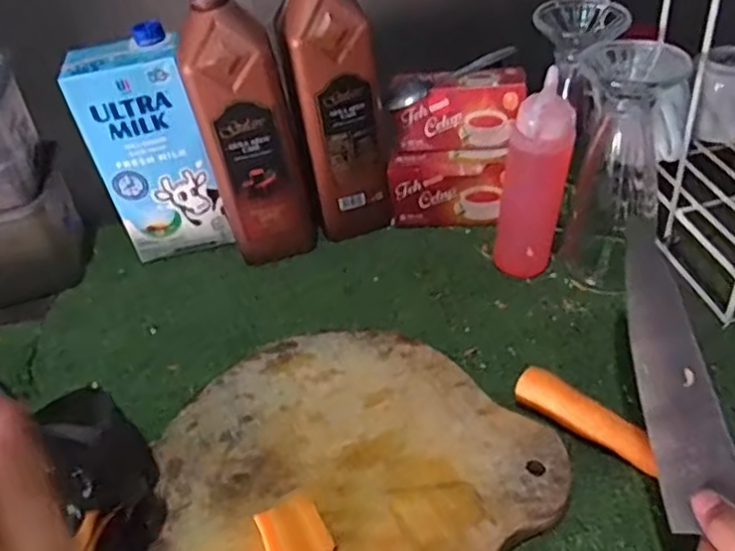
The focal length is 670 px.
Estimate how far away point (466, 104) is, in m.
0.593
